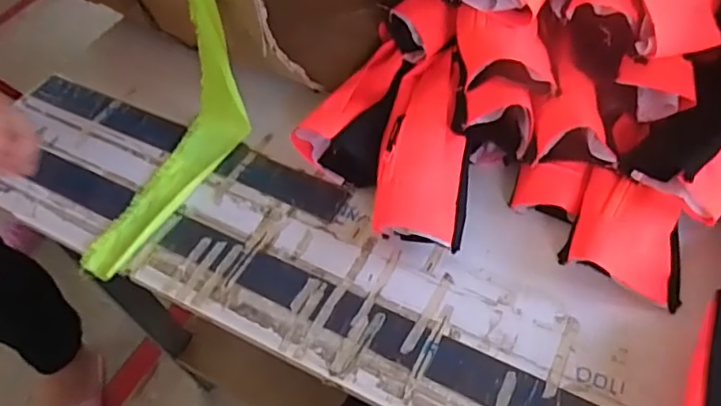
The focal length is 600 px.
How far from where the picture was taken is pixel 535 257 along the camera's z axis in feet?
1.779

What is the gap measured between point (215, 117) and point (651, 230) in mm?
465

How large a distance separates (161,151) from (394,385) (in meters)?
0.380

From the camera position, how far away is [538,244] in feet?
1.800

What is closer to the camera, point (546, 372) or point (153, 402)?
point (546, 372)

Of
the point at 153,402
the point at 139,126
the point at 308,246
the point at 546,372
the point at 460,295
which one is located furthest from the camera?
the point at 153,402

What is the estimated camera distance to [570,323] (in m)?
0.504

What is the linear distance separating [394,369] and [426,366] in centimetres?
2.7

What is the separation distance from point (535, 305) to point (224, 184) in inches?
13.47

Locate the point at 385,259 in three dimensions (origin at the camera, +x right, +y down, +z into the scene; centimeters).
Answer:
(2.6, 5.2, 56.6)

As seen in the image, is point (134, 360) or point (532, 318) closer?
point (532, 318)

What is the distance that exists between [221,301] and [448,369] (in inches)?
8.52

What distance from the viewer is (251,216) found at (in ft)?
2.031

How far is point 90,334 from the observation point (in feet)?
4.524

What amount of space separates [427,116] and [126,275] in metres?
0.324

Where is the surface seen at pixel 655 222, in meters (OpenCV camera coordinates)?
(0.256, 0.017, 0.493)

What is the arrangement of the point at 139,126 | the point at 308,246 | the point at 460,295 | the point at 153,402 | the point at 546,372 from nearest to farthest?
the point at 546,372 < the point at 460,295 < the point at 308,246 < the point at 139,126 < the point at 153,402

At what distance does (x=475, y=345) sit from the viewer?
50.8cm

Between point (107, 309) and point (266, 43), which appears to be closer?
point (266, 43)

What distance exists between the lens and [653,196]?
49.7 cm

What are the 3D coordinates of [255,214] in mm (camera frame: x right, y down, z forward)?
(-103, 10, 620)

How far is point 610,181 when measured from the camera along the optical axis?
518 millimetres

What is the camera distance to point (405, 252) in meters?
0.569
